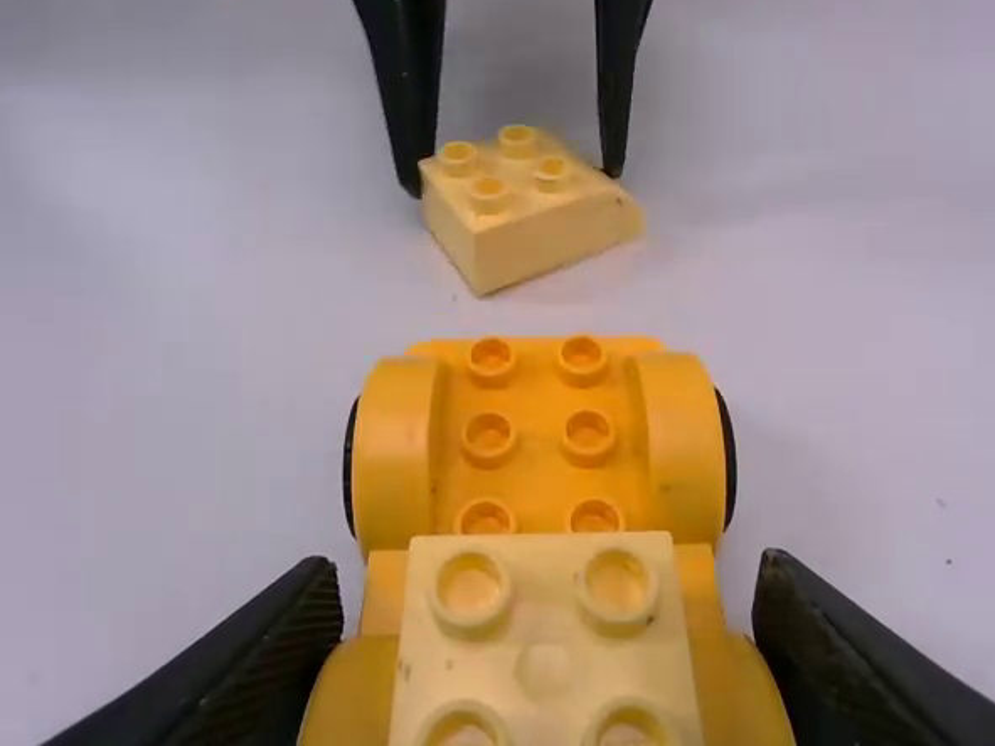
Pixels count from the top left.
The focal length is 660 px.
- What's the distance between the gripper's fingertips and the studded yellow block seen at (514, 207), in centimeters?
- 9 centimeters
